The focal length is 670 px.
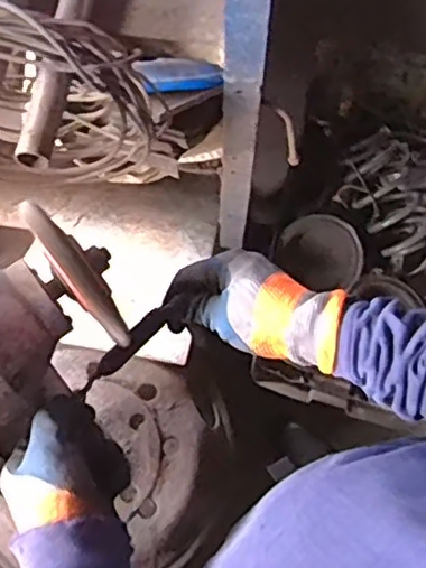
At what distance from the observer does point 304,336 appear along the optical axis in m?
0.516

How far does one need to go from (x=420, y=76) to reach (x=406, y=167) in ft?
0.905

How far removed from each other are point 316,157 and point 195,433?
733 millimetres

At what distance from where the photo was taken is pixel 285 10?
64.06 inches

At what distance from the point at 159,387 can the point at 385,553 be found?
0.938m

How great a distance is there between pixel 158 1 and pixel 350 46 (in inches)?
38.12

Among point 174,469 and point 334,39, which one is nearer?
point 174,469

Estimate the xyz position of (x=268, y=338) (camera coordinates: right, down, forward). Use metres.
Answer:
(0.043, 0.042, 0.527)

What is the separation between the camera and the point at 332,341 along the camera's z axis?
1.685 feet

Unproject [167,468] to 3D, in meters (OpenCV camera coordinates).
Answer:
(-0.082, 0.333, 1.242)

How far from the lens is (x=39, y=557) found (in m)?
0.451

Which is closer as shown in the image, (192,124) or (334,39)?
(192,124)

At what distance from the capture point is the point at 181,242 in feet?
4.973

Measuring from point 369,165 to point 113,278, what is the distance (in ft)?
2.090

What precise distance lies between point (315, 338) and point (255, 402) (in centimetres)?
95.9

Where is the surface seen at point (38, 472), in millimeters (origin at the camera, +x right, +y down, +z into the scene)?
(-121, 130, 477)

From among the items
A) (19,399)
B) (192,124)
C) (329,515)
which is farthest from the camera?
(192,124)

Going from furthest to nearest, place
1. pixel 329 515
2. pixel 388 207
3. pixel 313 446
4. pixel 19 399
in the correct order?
pixel 388 207
pixel 313 446
pixel 19 399
pixel 329 515

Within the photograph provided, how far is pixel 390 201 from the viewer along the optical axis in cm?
161.2

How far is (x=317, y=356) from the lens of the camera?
0.521 m

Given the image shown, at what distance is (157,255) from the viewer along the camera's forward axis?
4.830 feet

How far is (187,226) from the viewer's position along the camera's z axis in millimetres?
1544
